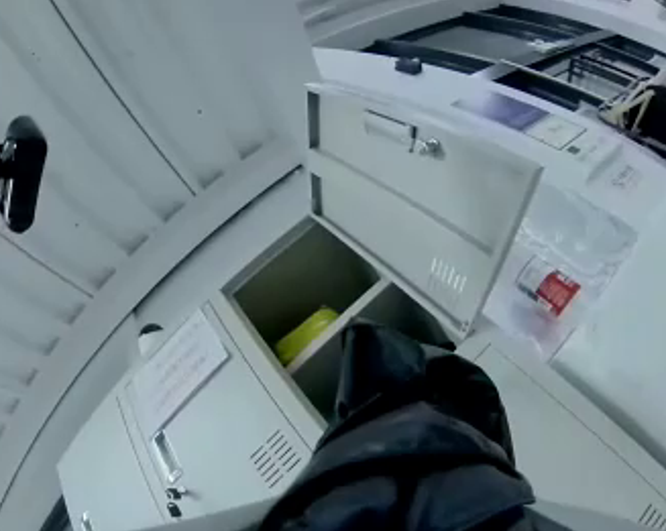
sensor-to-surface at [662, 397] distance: 0.2 meters
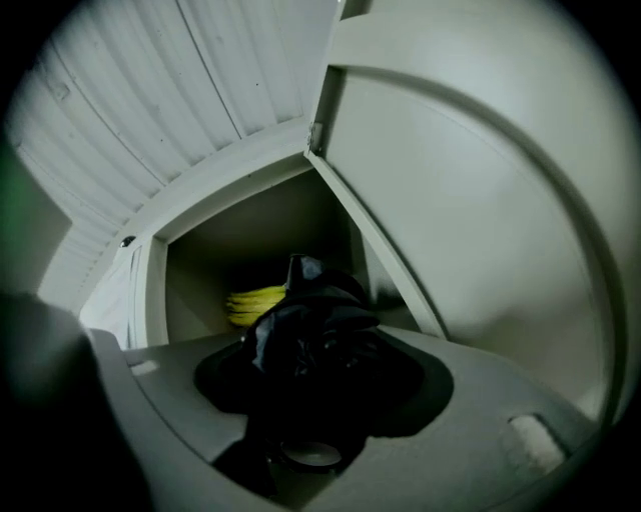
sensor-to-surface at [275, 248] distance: 0.3 meters
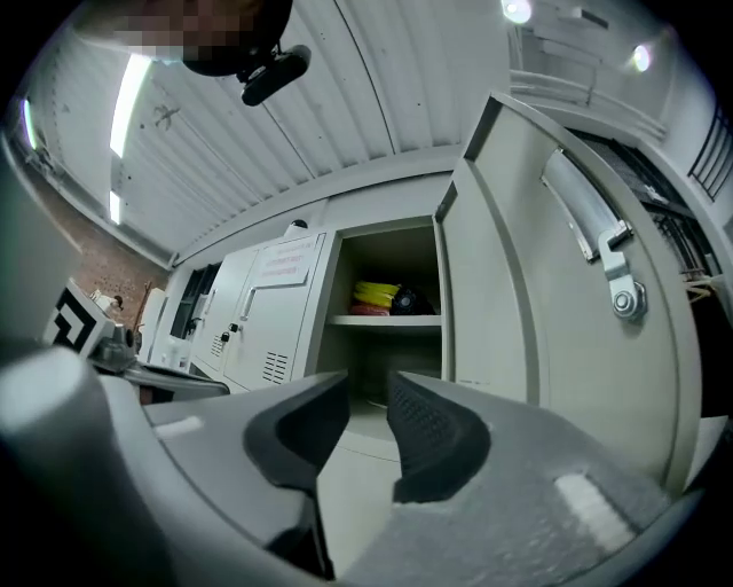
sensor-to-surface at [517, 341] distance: 0.1 meters
